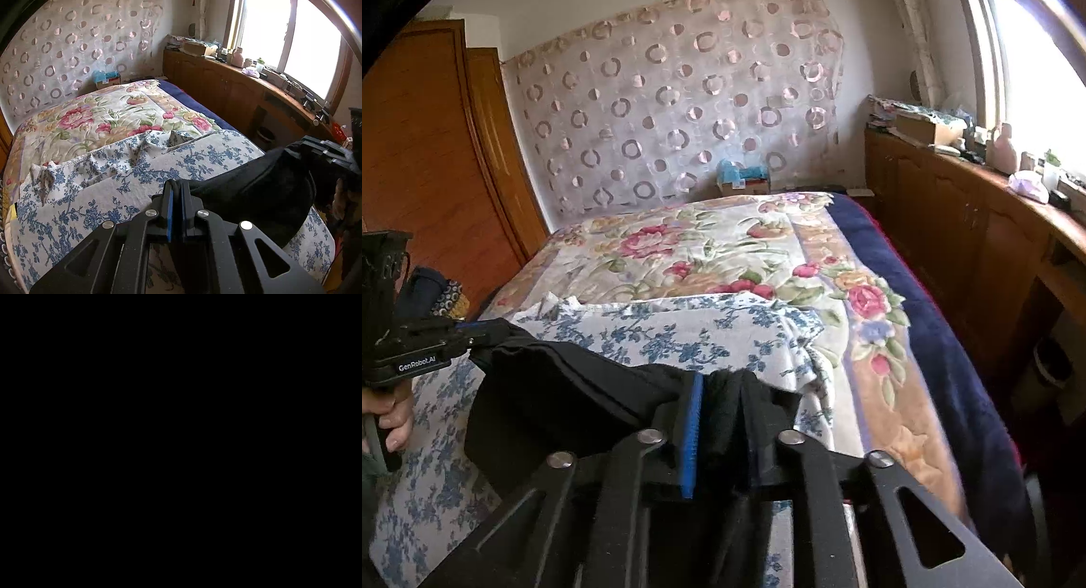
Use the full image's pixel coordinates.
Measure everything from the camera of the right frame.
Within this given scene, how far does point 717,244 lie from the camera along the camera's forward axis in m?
1.017

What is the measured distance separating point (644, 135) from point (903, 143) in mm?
1480

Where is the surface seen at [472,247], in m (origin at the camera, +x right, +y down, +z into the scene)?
(-0.970, -0.199, 0.864)

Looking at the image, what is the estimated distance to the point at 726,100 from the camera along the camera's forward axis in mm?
1544

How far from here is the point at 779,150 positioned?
1.706 metres

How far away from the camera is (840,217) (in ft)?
3.534

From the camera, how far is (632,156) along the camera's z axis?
1.750 meters

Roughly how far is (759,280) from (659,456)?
0.759 m

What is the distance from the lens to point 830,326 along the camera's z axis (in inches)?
25.39

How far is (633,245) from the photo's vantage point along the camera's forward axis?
111.3cm

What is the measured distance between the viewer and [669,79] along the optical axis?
145.6cm

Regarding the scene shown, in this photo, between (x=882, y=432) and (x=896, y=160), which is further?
(x=896, y=160)

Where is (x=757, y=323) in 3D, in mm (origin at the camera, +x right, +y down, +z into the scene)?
(37, 33, 333)

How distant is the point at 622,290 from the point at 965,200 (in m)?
1.306

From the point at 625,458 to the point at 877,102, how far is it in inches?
78.85

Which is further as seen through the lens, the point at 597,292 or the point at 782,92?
the point at 782,92

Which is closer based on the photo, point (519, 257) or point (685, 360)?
point (685, 360)
